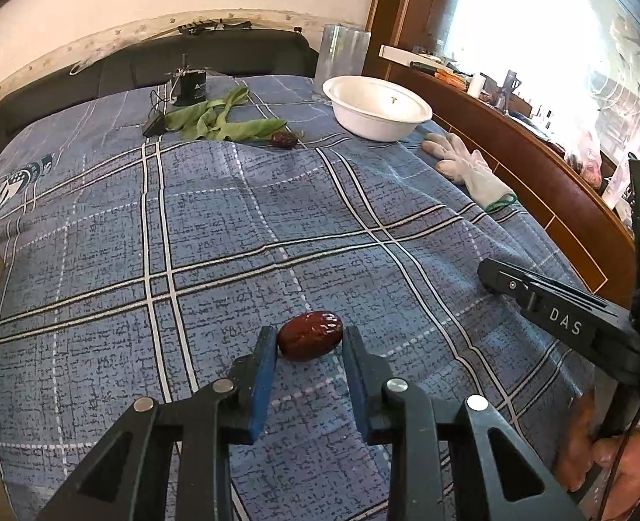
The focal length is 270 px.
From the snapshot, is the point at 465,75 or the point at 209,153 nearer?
the point at 209,153

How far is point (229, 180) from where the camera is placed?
206 mm

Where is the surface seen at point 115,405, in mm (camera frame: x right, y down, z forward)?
(-97, 69, 86)

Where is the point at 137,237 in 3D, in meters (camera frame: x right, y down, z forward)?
(-0.123, -0.016, 0.151)

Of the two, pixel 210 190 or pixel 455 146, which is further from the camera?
pixel 455 146

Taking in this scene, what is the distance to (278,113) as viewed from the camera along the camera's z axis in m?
0.338

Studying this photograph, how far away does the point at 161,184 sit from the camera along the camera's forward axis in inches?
7.48

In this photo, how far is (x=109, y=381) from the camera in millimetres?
92

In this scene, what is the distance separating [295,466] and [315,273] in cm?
10.8

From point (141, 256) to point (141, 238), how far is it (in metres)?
0.016

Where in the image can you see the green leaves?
(219,122)

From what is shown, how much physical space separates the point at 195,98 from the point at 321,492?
0.470 meters

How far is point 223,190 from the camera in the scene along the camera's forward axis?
0.642 ft

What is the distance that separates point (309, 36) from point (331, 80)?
118.4 cm

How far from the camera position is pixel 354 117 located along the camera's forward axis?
0.959 ft

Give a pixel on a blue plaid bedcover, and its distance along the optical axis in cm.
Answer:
(224, 232), 17.0 cm

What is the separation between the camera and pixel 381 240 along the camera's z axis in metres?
0.195

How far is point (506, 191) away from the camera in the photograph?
0.857ft

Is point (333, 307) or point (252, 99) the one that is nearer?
point (333, 307)
